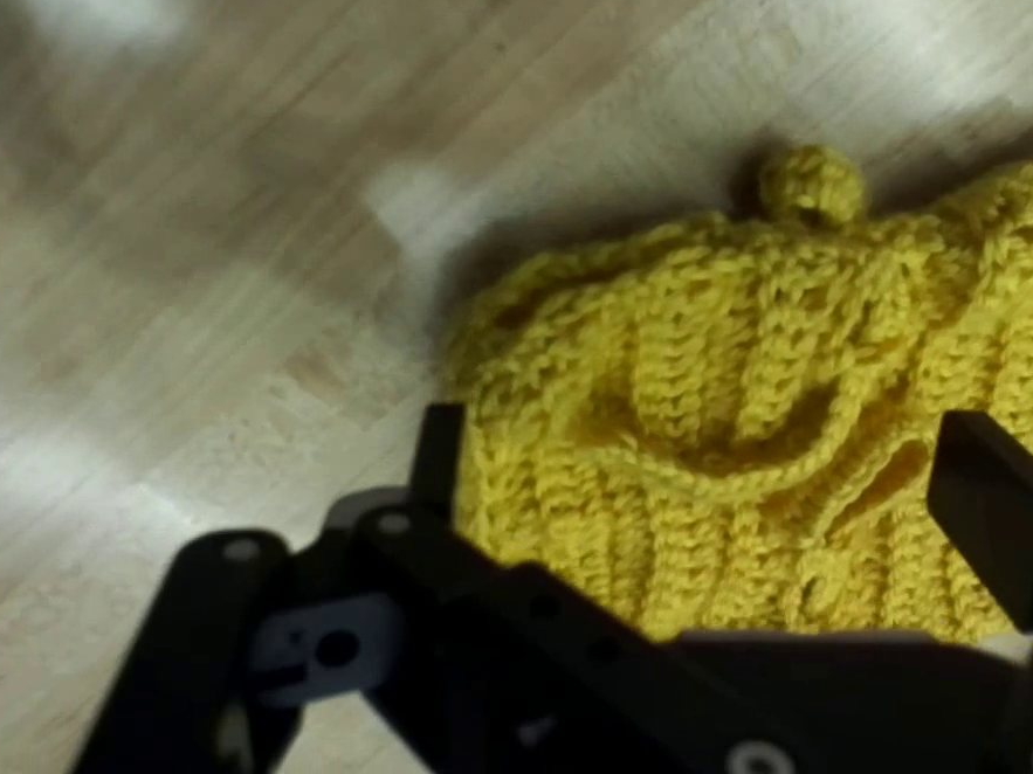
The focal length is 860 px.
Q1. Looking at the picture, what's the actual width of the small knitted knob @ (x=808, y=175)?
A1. 2.2 cm

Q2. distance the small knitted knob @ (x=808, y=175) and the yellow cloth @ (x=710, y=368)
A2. 4.6 cm

